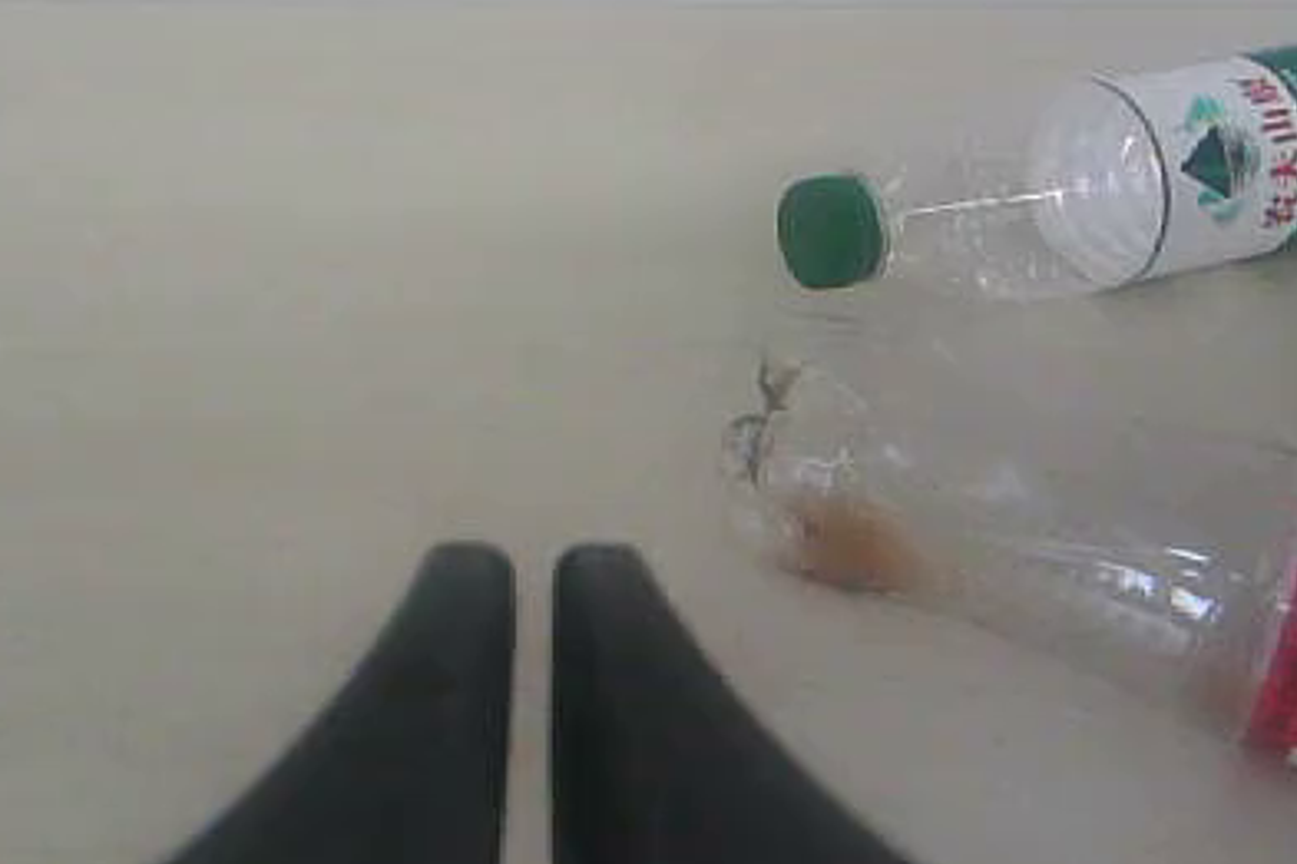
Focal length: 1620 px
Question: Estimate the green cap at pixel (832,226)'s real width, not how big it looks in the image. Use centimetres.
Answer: Roughly 2.9 cm.

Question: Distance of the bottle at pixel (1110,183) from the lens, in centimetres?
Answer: About 47.3 cm from the camera.

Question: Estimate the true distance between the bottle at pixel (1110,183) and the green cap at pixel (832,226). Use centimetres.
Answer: Just about 8.2 cm.

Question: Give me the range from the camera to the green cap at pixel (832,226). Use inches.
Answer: It's 18.4 in away.

